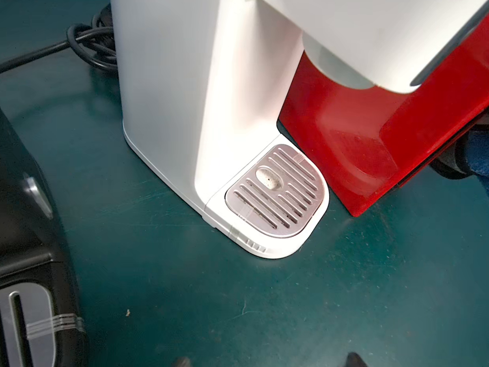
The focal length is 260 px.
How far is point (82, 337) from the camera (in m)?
0.155
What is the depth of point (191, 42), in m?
0.136
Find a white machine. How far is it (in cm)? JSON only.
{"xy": [215, 15], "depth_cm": 12.1}
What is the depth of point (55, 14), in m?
0.272
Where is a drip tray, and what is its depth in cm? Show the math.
Pixel: (275, 197)
Edges: (252, 167), (306, 223)
Apparent size = √((306 - 252)² + (223 - 167)²) = 78 px
Real size ≈ 6.6 cm
Distance from the camera = focal length × real size / apparent size = 260 × 6.6 / 78 = 22.0 cm
